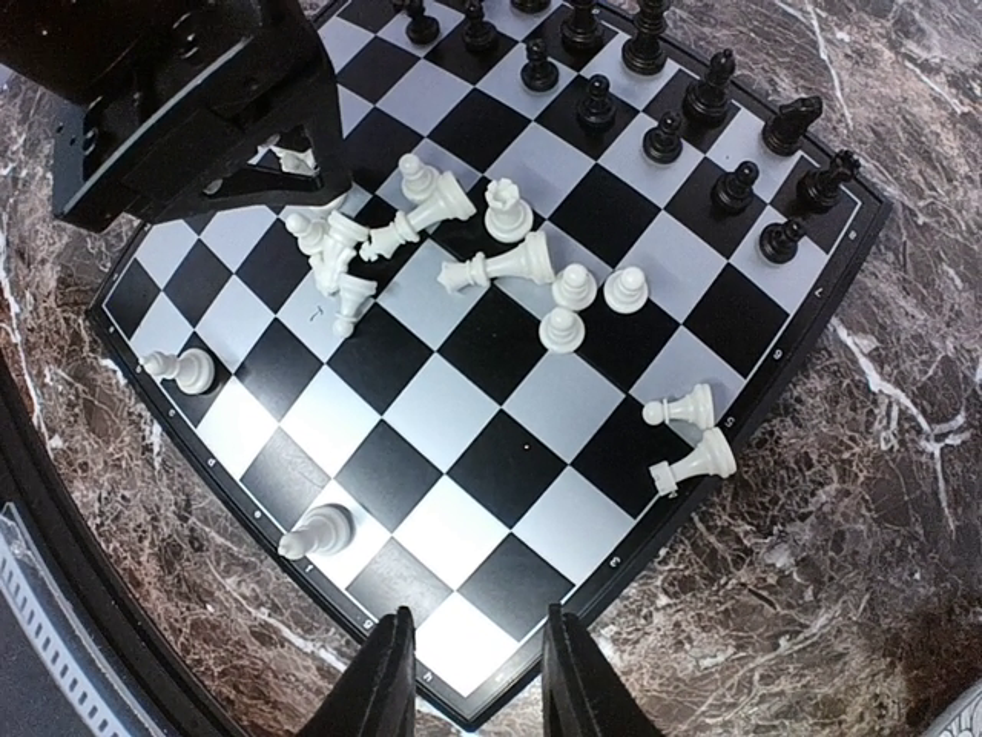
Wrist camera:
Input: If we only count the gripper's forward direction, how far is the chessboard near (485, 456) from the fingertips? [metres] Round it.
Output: 0.09m.
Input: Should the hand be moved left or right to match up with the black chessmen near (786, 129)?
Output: Right, judging by the image.
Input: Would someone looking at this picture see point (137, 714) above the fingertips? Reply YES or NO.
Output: NO.
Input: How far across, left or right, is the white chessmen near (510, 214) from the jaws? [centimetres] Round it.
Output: For the white chessmen near (510, 214): 1cm right.
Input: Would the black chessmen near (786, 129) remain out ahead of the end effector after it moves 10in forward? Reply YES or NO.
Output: NO
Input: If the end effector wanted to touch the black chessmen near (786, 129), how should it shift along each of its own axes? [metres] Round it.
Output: The gripper should go 0.12m right, 0.10m up and 0.13m forward.
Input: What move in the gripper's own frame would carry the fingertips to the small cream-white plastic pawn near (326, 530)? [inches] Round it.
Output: Go 2in left, 2in down and 3in forward.
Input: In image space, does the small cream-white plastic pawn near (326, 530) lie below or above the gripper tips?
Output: The small cream-white plastic pawn near (326, 530) appears above the gripper tips in the picture.
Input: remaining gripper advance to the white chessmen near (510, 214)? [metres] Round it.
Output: Around 0.12m forward.
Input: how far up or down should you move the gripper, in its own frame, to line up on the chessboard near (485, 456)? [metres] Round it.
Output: The TCP, moving up or down in the gripper's own frame to center on the chessboard near (485, 456), needs to go 0.02m down.
